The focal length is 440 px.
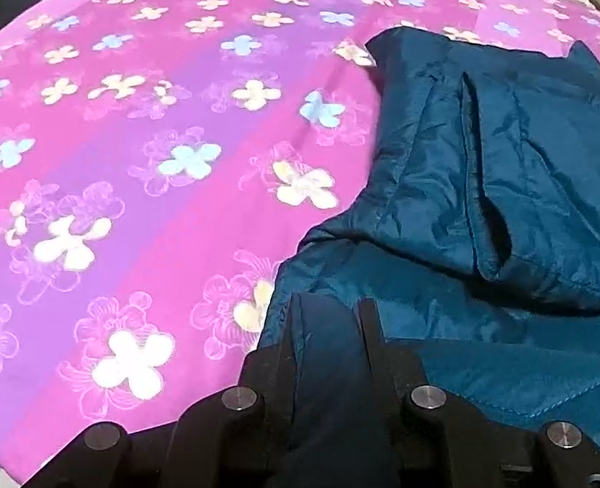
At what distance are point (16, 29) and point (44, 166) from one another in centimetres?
32.7

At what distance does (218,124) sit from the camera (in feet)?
1.02

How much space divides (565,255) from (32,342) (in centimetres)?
26.7

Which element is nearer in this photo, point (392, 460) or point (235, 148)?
point (392, 460)

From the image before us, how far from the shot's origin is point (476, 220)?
0.20m

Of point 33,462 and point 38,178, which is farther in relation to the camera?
point 38,178

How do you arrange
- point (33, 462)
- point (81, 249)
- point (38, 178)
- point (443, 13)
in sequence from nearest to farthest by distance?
point (33, 462) → point (81, 249) → point (38, 178) → point (443, 13)

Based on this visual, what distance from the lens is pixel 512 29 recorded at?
0.47 metres

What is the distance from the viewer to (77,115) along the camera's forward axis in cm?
31.8

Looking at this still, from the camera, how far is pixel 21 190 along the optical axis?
26.5 centimetres

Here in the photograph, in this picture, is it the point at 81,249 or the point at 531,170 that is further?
the point at 81,249

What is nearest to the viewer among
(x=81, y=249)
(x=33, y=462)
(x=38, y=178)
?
(x=33, y=462)

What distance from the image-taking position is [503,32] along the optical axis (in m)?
0.46

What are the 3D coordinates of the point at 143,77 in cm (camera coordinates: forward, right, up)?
(35.5, -14.0, 14.3)

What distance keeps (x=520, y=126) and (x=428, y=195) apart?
0.234ft

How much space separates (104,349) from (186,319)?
0.147 ft

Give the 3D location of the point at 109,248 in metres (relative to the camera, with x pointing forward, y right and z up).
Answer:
(0.238, -0.109, -0.004)

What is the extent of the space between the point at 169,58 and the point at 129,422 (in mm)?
325

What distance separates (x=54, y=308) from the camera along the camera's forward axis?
0.693 feet

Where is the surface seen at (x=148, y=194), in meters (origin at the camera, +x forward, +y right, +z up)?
(0.265, -0.095, 0.030)

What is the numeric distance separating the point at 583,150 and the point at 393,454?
212 millimetres

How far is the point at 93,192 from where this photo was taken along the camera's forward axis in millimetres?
265

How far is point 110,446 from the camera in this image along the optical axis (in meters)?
0.07
